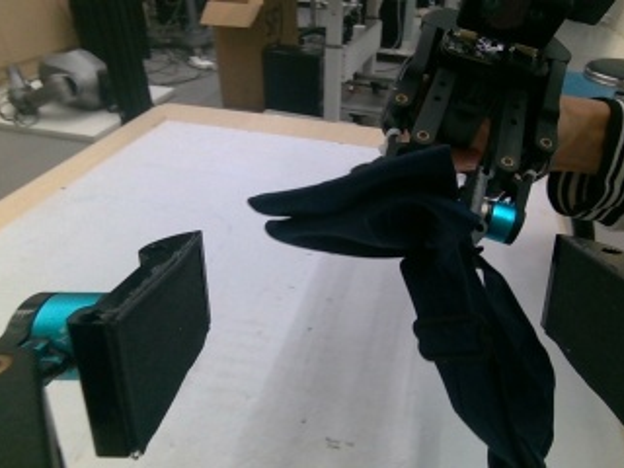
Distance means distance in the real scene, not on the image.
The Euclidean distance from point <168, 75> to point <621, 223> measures 9.9 ft.
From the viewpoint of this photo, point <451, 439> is 0.8 ft away.
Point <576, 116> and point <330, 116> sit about 6.5 ft from each other.
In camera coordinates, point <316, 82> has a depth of 6.9 ft.
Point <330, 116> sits 7.1 ft from the camera.
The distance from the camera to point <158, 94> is 8.3 ft.
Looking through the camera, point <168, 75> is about 9.4 ft away.
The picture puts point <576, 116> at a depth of 0.9 ft.
